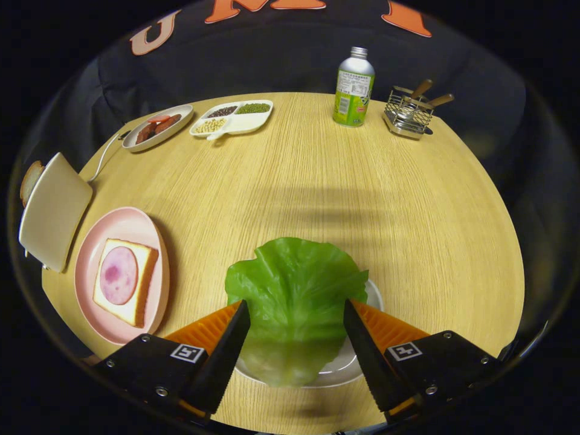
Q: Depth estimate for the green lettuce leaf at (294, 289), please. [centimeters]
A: 13.6 cm
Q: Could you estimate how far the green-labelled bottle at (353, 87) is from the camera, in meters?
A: 0.237 m
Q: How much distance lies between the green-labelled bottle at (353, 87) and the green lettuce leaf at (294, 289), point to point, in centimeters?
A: 32.8 cm
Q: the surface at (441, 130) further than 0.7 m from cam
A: No
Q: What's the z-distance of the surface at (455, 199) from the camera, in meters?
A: 0.224 m
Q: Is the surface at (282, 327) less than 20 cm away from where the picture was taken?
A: Yes
